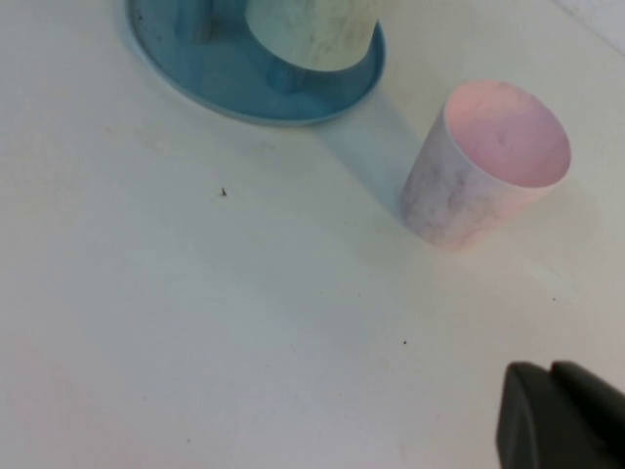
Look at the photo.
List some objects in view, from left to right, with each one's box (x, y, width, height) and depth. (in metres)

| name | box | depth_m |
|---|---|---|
| blue cup rack | [127, 0, 258, 126] | 0.410 |
| pink cup | [401, 81, 170, 169] | 0.373 |

